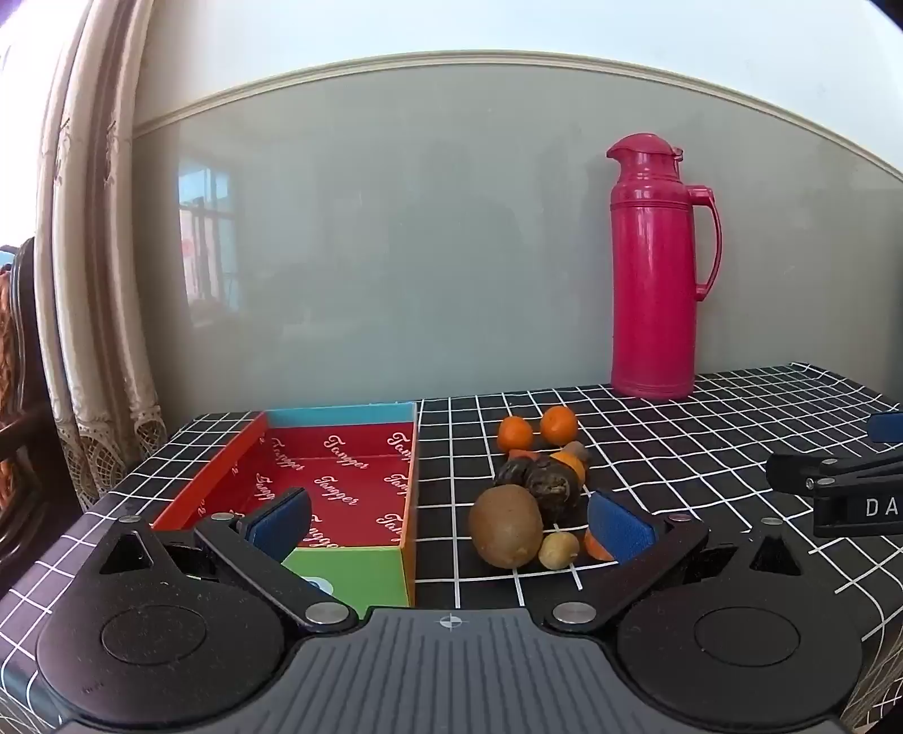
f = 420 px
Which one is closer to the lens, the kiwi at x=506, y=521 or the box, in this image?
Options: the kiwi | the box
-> the kiwi
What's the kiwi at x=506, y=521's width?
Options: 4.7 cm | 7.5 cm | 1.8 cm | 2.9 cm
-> 4.7 cm
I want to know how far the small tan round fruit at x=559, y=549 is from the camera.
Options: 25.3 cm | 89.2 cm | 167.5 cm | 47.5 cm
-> 25.3 cm
